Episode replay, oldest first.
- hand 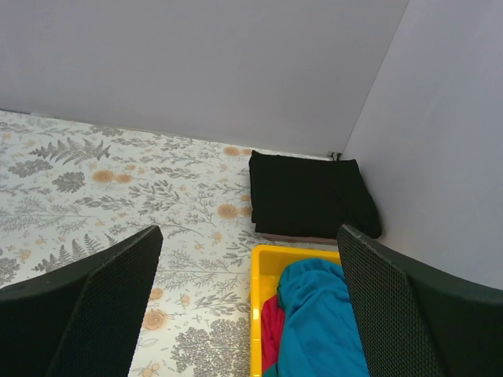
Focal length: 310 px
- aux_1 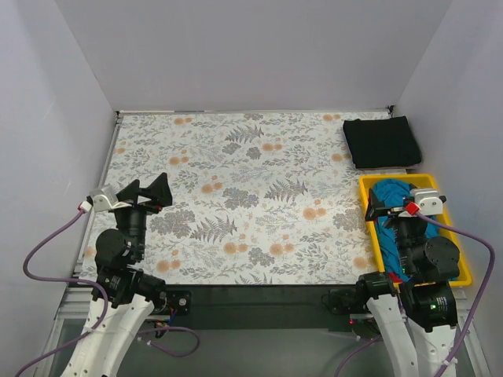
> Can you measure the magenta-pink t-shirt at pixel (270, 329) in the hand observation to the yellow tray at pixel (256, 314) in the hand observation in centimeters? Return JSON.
{"result_cm": 4.7}
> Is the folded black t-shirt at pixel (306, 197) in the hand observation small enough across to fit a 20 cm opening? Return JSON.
{"result": false}
